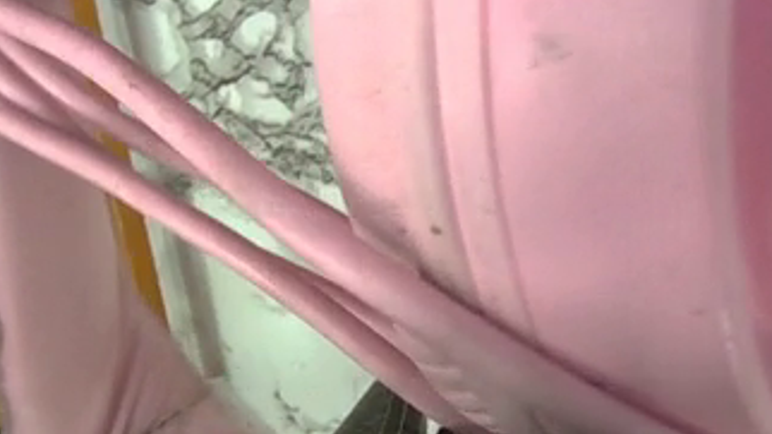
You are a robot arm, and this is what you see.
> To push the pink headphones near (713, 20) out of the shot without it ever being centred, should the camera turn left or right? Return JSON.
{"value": "left"}
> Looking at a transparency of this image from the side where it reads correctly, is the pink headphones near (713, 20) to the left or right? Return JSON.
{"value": "right"}
